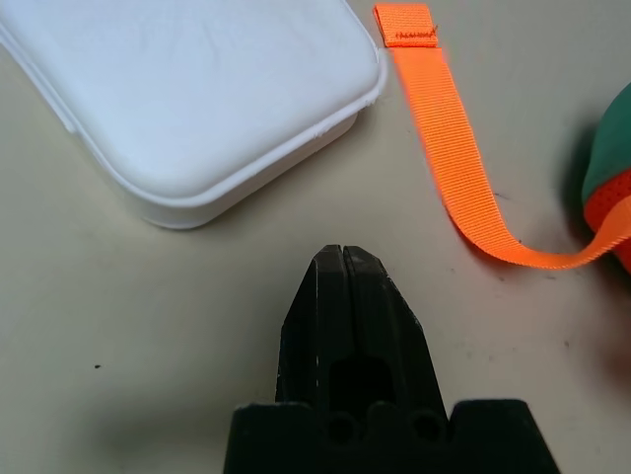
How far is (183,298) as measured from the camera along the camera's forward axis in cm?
11.2

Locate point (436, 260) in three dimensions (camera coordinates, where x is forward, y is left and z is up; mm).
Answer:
(144, -48, -9)

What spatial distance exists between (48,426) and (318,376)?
0.240 feet

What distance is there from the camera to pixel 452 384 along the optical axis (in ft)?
0.44

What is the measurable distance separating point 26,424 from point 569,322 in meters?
0.19

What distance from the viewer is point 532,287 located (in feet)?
0.51

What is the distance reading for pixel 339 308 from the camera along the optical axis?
8.8cm

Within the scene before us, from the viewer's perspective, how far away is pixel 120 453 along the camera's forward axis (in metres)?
0.10

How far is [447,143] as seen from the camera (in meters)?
0.16

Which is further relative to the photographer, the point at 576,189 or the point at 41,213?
the point at 576,189

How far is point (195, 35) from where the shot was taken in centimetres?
9.8

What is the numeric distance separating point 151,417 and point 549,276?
15.8 centimetres

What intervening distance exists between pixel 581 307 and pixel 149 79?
18.2 cm

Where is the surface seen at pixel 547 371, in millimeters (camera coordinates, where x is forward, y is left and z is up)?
(149, -95, -53)

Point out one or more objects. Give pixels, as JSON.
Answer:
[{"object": "case", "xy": [197, 98]}]

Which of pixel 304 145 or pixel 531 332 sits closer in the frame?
pixel 304 145

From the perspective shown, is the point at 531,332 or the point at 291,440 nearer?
the point at 291,440

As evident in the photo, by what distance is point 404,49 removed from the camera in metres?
0.16
